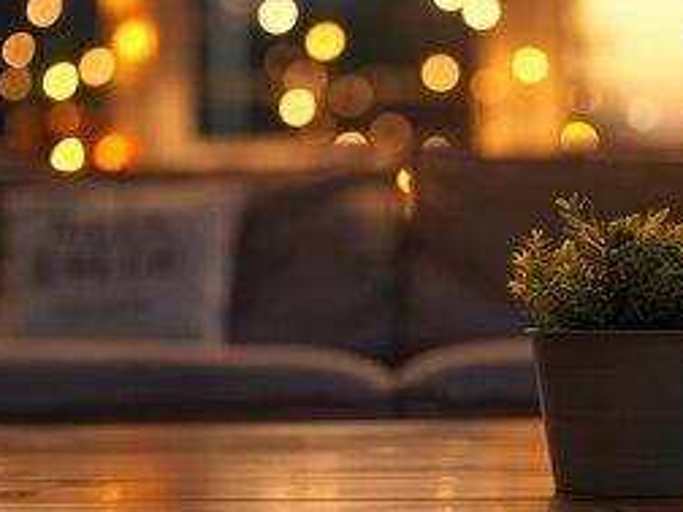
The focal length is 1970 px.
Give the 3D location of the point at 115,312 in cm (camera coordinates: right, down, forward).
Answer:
(-41, 10, 357)

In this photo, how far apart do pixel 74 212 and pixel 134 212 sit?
113 millimetres

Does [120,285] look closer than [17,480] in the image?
No

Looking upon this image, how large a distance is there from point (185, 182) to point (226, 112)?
232cm

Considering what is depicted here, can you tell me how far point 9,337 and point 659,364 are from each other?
7.10 ft

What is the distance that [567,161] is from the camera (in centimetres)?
375

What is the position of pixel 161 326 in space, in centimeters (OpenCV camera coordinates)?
(-32, 13, 355)

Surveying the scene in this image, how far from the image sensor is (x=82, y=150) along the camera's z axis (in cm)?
580

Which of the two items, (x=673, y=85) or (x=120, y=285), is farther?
(x=673, y=85)

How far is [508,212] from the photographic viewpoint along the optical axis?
369 centimetres

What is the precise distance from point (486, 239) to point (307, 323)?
0.37 metres

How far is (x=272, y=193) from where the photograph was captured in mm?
3822

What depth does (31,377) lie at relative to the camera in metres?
3.11

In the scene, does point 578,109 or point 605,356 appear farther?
point 578,109

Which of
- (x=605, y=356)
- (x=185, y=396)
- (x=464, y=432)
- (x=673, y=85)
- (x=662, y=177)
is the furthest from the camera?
(x=673, y=85)

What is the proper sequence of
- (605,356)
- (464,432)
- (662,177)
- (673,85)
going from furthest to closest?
1. (673,85)
2. (662,177)
3. (464,432)
4. (605,356)

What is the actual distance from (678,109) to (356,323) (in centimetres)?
226

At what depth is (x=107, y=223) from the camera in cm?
370

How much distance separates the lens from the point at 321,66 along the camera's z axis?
20.3ft

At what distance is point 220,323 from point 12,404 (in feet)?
2.03

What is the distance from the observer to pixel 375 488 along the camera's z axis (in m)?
1.68

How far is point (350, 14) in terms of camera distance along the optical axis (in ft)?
20.2

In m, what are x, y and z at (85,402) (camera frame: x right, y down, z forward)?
(-0.40, 0.23, 3.10)
